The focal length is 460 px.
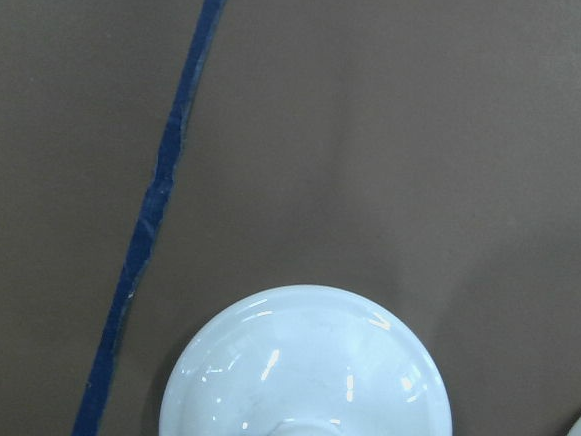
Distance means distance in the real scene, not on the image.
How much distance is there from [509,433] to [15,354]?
20.0 cm

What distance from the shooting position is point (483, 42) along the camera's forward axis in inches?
7.37

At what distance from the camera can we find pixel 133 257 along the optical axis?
0.187 meters

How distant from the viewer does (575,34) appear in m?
0.187

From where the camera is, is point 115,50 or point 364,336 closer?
point 364,336

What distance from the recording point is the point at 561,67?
18.7 centimetres

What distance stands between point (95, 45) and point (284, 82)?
78 mm

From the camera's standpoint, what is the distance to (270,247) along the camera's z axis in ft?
0.613

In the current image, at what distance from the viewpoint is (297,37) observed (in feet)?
0.617

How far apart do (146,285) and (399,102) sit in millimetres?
126

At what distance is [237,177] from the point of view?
0.616 ft

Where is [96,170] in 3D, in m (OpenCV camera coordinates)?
(-0.078, -0.019, 0.188)

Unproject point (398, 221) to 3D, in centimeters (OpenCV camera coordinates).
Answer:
(4.4, 0.1, 18.7)

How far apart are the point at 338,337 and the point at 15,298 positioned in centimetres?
12.9

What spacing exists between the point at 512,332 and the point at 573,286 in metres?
0.031

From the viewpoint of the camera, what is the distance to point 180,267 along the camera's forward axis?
187 millimetres

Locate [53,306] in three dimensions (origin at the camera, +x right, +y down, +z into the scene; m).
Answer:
(-0.095, 0.035, 0.187)

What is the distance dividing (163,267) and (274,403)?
0.068 metres

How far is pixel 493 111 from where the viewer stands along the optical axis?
0.187 meters
